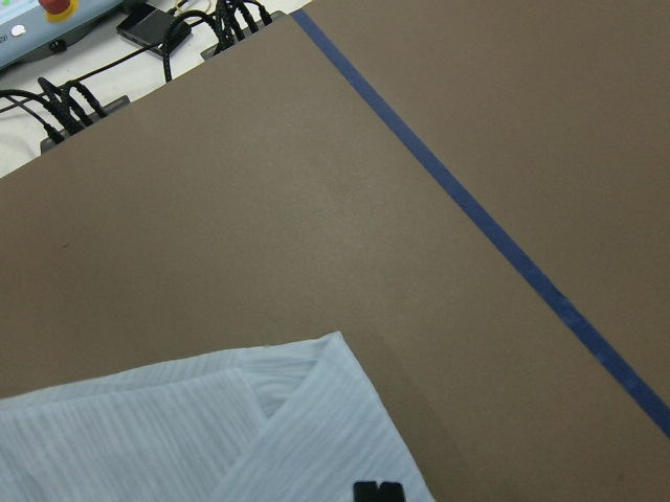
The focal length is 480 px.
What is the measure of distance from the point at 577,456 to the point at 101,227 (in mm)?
291

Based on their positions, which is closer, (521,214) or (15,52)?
(521,214)

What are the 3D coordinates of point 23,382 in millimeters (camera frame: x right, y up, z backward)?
(-173, -74, -267)

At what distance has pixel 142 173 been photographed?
1.045ft

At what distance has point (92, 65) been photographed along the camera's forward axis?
50.9 cm

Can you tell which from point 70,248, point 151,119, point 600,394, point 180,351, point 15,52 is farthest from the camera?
point 15,52

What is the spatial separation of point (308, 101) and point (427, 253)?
13.6 centimetres

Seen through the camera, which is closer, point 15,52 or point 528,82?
point 528,82

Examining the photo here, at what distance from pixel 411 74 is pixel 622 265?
0.575ft

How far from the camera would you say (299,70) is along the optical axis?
339 mm

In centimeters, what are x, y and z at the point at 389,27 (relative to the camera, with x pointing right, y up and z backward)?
(3.8, 15.8, -34.5)

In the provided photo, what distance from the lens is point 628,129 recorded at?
285 millimetres

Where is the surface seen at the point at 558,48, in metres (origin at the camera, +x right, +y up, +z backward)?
(0.146, 0.132, -0.318)

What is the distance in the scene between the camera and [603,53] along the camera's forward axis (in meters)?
0.311

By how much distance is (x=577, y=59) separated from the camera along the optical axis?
1.022ft

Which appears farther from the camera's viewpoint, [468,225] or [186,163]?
[186,163]

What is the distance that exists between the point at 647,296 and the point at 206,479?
23.6 centimetres

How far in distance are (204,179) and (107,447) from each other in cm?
16.2

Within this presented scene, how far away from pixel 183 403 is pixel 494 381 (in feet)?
0.515

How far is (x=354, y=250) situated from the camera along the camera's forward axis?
275 millimetres

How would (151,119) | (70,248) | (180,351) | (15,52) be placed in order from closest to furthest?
1. (180,351)
2. (70,248)
3. (151,119)
4. (15,52)

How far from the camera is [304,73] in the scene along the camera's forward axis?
0.338m

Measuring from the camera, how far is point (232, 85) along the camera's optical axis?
1.121 feet
